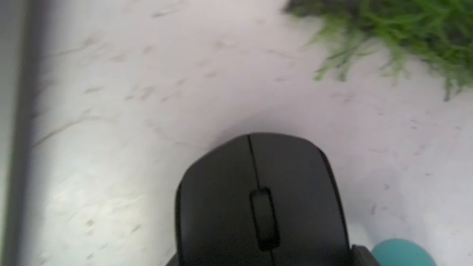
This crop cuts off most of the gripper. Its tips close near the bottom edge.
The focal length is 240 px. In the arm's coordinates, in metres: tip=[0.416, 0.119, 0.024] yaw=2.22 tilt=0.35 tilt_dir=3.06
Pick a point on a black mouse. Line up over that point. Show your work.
Black mouse: pixel (257, 196)
Going straight down, the gripper lands at: (271, 261)
Offset right in the picture ~ -0.008 m
Offset up in the picture ~ 0.032 m
Picture right, in the arm's axes = (cos(yaw), sin(yaw)) = (cos(2.22), sin(2.22)) = (-0.605, 0.797)
Picture up, in the arm's axes = (-sin(yaw), cos(yaw)) = (-0.797, -0.605)
Move = offset right * picture right + offset up * picture up = -0.008 * (-0.605, 0.797) + 0.032 * (-0.797, -0.605) = (-0.021, -0.026) m
New position = tip + move = (0.416, 0.119) + (-0.021, -0.026) = (0.395, 0.093) m
Length of the move = sqrt((-0.021)**2 + (-0.026)**2) = 0.033 m
Lined up before the move (within 0.02 m)? 0.033 >= 0.02, so no
